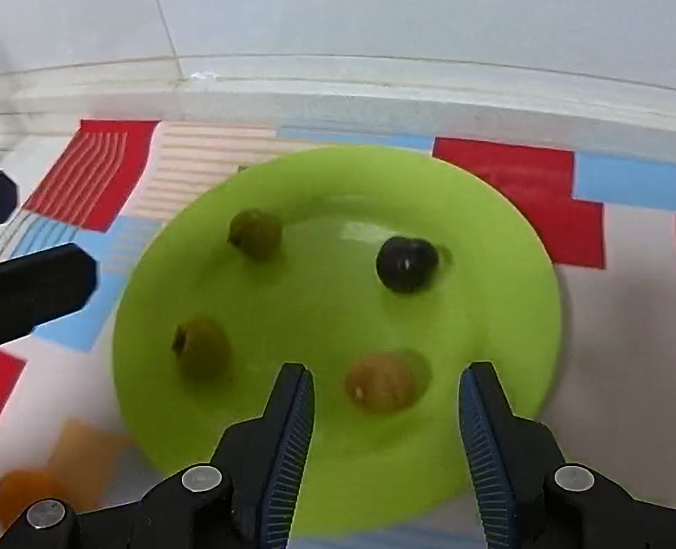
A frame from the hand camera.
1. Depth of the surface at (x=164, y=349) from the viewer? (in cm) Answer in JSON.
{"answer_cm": 25.1}
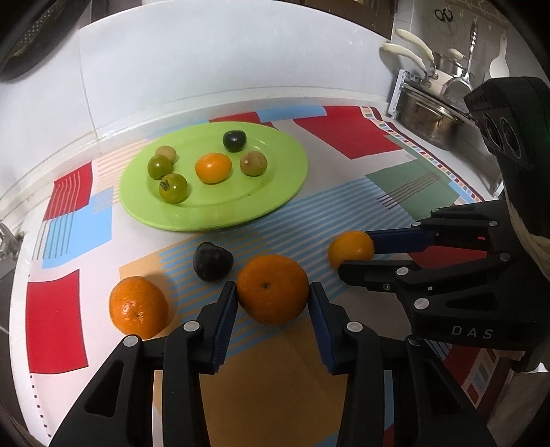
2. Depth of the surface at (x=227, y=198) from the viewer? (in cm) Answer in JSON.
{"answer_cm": 19.4}
